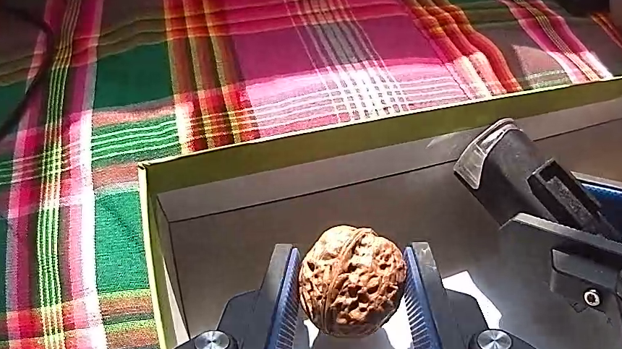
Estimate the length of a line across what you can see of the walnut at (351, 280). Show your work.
Physical size ≈ 2.8 cm
Opposite edges: (344, 336), (358, 228)
Size in pixels = √((358 − 344)² + (336 − 228)²) = 109 px
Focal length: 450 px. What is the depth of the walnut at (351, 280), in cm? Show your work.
Distance from the camera = focal length × physical size ÷ size in pixels = 450 × 2.8 ÷ 109 = 11.6 cm
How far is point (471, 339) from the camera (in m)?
0.079
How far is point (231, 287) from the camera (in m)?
0.131
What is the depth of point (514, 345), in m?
0.076
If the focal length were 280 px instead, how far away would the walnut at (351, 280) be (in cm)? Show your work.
Distance from the camera = focal length × physical size ÷ size in pixels = 280 × 2.8 ÷ 109 = 7.2 cm
